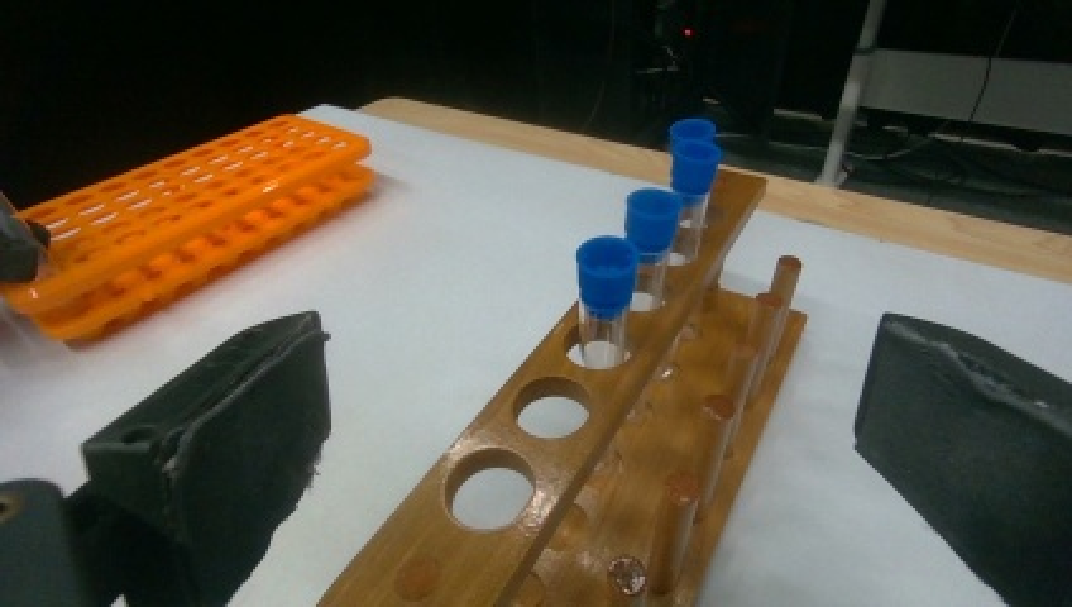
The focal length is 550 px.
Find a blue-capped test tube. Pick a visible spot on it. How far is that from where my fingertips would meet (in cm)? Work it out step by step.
Where the fingertips would meet: pixel (578, 335), depth ~ 11.2 cm
Blue-capped test tube: pixel (608, 256), depth ~ 14.9 cm
Forward = object depth - fingertip depth = 14.9 - 11.2 = 3.7 cm
Right of the fingertips ~ 1.1 cm
Down from the fingertips ~ -1.9 cm
Distance = sqrt(forward**2 + right**2 + down**2) = sqrt(3.7**2 + 1.1**2 + (-1.9)**2) = 4.3 cm
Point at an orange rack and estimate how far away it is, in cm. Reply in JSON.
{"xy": [173, 221], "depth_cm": 35.5}
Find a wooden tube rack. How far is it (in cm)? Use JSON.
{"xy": [431, 562], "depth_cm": 12.5}
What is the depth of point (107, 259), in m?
0.318
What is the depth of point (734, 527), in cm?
21.3
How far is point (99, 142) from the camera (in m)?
0.971
